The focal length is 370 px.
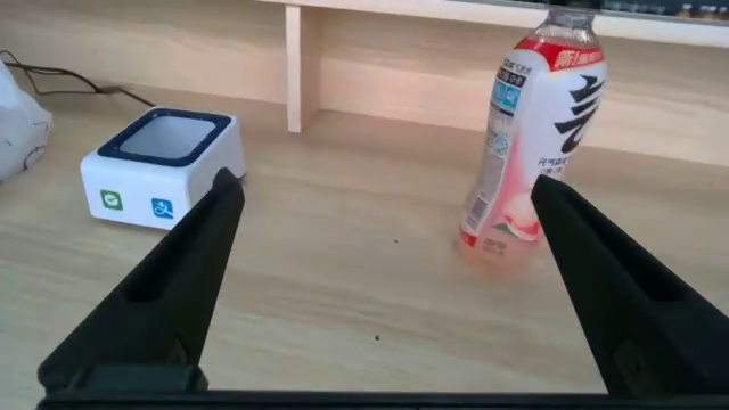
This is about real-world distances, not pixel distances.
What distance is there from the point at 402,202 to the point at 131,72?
1.765ft

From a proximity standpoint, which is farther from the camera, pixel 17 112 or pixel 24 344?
pixel 17 112

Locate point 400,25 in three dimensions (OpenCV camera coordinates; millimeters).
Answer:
(50, -247, 508)

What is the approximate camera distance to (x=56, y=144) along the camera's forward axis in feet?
1.446

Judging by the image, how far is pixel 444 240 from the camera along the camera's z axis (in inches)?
13.55

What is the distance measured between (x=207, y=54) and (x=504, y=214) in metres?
0.522

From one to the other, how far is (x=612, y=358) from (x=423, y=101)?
0.514 metres

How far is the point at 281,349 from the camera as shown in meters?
0.253

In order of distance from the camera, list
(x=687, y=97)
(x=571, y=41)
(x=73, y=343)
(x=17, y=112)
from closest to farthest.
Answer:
(x=73, y=343)
(x=571, y=41)
(x=17, y=112)
(x=687, y=97)

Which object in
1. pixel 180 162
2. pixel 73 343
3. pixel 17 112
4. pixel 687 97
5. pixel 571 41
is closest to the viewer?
pixel 73 343

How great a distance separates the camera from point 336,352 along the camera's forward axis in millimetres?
252

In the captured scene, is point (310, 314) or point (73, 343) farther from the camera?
point (310, 314)

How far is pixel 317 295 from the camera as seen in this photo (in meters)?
0.287

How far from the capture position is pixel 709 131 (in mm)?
507

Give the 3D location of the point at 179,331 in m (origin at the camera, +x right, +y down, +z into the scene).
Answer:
(-0.040, 0.028, 0.080)

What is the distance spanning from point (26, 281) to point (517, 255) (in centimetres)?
39.0

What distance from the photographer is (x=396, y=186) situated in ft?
1.379

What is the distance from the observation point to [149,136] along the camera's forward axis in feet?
1.138

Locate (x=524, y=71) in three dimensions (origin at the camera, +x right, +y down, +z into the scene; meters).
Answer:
(0.103, -0.087, 0.238)

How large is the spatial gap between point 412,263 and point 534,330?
10.4 cm

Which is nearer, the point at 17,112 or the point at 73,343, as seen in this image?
the point at 73,343

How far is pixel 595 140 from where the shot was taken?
0.544 m

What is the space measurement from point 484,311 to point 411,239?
9.0cm
